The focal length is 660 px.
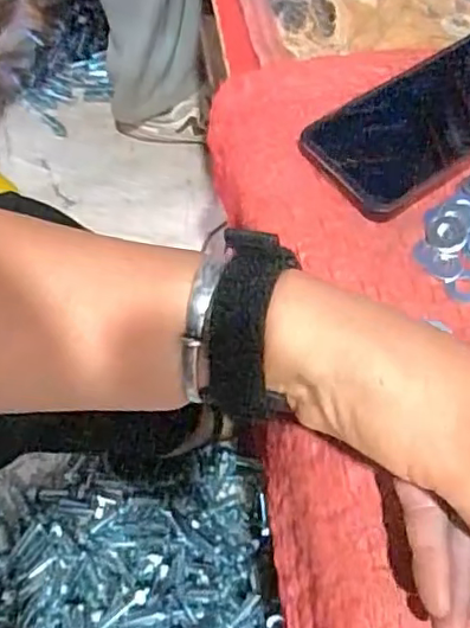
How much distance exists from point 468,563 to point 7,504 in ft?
2.022

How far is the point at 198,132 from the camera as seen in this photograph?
0.968 meters

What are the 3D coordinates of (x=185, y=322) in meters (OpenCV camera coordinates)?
(-0.018, 0.002, 0.246)

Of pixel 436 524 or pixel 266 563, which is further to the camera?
pixel 266 563

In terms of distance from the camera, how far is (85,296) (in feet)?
0.825

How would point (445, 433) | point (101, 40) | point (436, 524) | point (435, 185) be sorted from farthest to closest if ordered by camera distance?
point (101, 40) → point (435, 185) → point (436, 524) → point (445, 433)

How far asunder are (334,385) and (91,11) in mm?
999

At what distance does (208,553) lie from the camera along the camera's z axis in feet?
2.256

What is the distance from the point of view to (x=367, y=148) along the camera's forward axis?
0.390 m

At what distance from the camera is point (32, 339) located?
0.840ft

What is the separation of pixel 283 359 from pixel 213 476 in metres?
0.541

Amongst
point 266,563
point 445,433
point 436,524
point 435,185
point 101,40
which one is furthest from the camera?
point 101,40

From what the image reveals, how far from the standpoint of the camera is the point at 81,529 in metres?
0.745

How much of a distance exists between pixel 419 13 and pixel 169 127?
0.556m

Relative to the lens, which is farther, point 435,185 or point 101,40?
point 101,40

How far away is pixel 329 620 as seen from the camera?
0.295 meters

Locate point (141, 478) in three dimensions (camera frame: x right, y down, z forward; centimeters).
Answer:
(-10.0, 17.6, 75.5)

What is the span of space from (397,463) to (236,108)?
0.288 m

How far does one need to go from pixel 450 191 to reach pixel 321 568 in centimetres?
21.9

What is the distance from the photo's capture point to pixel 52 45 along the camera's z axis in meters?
1.077

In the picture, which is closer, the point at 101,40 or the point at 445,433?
the point at 445,433

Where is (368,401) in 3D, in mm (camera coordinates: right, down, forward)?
(46, 29, 228)

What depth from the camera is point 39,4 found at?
3.554 feet
